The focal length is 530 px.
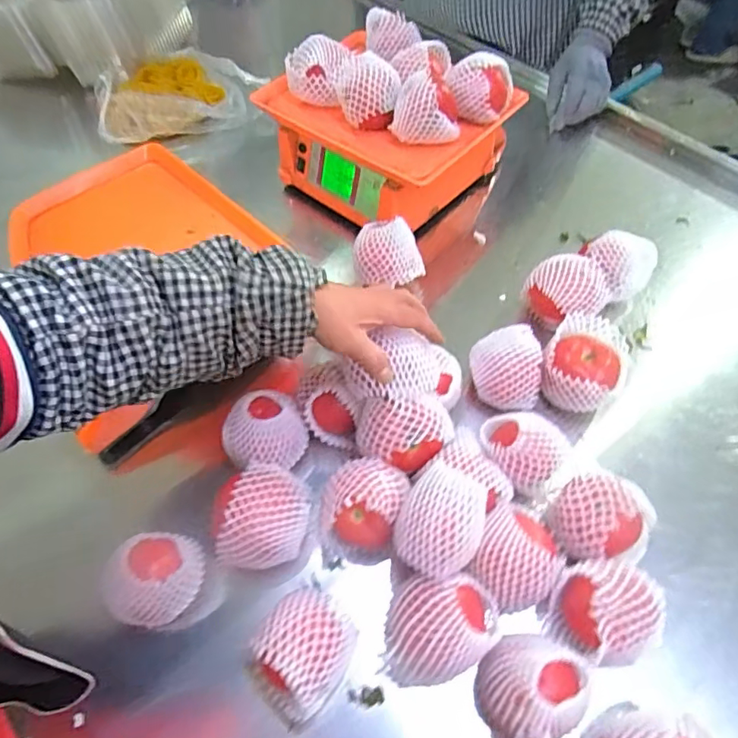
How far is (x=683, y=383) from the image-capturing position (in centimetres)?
59.5

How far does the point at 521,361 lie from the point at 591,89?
0.54 m

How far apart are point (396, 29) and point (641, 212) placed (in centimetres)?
42.9

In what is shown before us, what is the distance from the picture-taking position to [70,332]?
33.6 cm

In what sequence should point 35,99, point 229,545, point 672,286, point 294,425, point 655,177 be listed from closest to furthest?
1. point 229,545
2. point 294,425
3. point 672,286
4. point 655,177
5. point 35,99

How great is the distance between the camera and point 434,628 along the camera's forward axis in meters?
0.41

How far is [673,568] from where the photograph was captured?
19.15 inches

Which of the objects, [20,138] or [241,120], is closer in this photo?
[241,120]

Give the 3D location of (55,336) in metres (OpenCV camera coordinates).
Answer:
(-0.204, -0.021, 0.342)

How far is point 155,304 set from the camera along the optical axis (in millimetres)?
371

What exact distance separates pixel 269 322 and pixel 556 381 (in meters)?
0.30

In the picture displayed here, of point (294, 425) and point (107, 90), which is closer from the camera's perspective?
point (294, 425)

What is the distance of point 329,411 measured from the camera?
1.707 ft

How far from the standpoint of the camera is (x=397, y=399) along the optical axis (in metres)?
0.48

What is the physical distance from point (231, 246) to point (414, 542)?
27.9 centimetres

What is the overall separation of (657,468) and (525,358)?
17.7 cm

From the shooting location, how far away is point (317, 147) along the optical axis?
714mm

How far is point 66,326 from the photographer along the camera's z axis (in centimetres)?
33.5

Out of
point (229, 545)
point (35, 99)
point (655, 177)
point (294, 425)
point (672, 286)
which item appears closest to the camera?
point (229, 545)

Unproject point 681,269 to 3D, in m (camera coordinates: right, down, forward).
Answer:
(0.411, -0.131, 0.693)

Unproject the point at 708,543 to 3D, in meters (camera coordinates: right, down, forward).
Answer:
(0.322, 0.165, 0.498)

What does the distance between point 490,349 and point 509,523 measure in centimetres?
18.6

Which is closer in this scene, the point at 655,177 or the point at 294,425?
the point at 294,425
